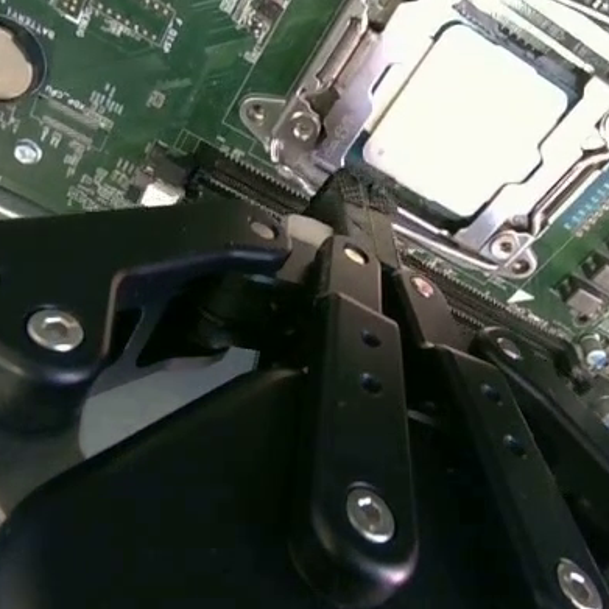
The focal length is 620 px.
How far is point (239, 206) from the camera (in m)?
0.115
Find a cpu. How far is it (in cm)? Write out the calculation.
Pixel: (474, 116)
Edge pixels: (417, 193), (518, 60)
Size in pixels = √((518 - 417)² + (193 - 60)²) = 167 px
Physical size ≈ 4.3 cm
Distance = focal length × physical size / size in pixels = 620 × 4.3 / 167 = 16.0 cm
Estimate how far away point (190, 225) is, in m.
0.102
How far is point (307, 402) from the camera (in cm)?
7.9
